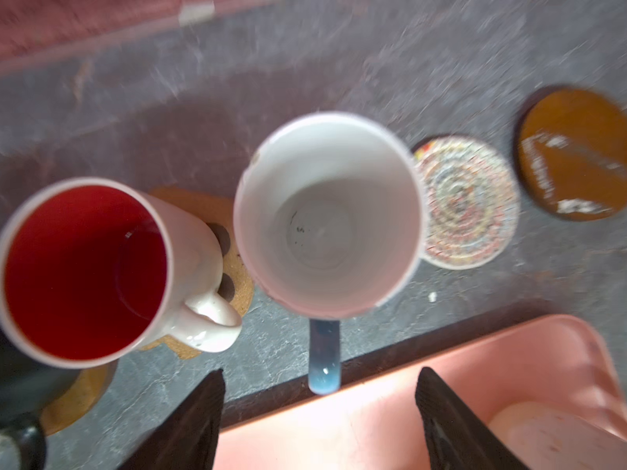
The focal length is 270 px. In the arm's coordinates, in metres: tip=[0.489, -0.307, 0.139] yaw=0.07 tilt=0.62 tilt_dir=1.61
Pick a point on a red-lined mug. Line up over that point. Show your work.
Red-lined mug: at (68, 273)
Going straight down, the gripper lands at: (317, 361)
Error right in the picture ≈ -0.148 m
Error up in the picture ≈ 0.039 m
Picture right, in the arm's axes = (cos(yaw), sin(yaw)) = (cos(0.07), sin(0.07)) = (0.998, 0.070)
Picture up, in the arm's axes = (-sin(yaw), cos(yaw)) = (-0.070, 0.998)
Move = error right * picture right + error up * picture up = -0.148 * (0.998, 0.070) + 0.039 * (-0.070, 0.998) = (-0.150, 0.029) m
Target = tip + move = (0.489, -0.307) + (-0.150, 0.029) = (0.339, -0.278) m
Distance to move = sqrt((-0.150)^2 + 0.029^2) = 0.153 m
Lined up before the move (within 0.02 m)? 0.153 >= 0.02, so no
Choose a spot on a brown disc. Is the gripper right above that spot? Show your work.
Brown disc: at (578, 144)
Going straight down, the gripper lands at: (317, 361)
Error right in the picture ≈ 0.223 m
Error up in the picture ≈ 0.138 m
Picture right, in the arm's axes = (cos(yaw), sin(yaw)) = (cos(0.07), sin(0.07)) = (0.998, 0.070)
Picture up, in the arm's axes = (-sin(yaw), cos(yaw)) = (-0.070, 0.998)
Move = error right * picture right + error up * picture up = 0.223 * (0.998, 0.070) + 0.138 * (-0.070, 0.998) = (0.213, 0.153) m
Target = tip + move = (0.489, -0.307) + (0.213, 0.153) = (0.702, -0.154) m
Distance to move = sqrt(0.213^2 + 0.153^2) = 0.262 m
Lined up (within 0.02 m)? 0.262 >= 0.02, so no
